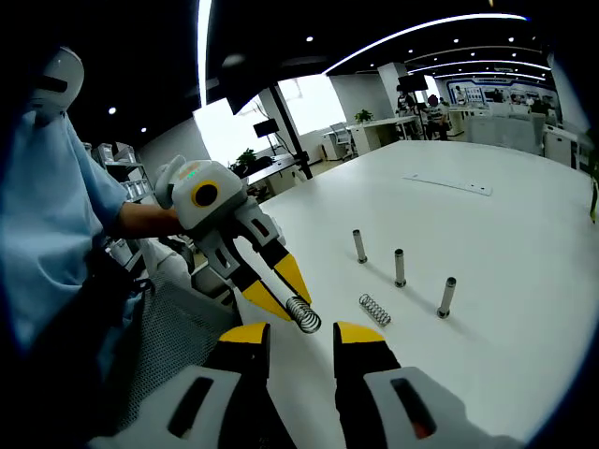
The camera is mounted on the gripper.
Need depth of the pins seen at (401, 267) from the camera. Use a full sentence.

The z-distance from the camera to the pins seen at (401, 267) is 0.23 metres.

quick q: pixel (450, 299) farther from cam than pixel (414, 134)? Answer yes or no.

No

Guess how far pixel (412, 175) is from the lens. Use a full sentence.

Pixel (412, 175) has a depth from the camera of 0.54 metres.

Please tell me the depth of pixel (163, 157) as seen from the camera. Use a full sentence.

The z-distance from the camera to pixel (163, 157) is 3.45 metres.

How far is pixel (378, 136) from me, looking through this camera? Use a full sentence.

The range from the camera to pixel (378, 136) is 3.39 metres.

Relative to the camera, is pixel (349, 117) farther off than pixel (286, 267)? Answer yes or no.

Yes

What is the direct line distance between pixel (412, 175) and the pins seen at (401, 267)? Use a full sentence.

In the real scene, pixel (412, 175) and the pins seen at (401, 267) are separated by 0.45 metres, point to point.

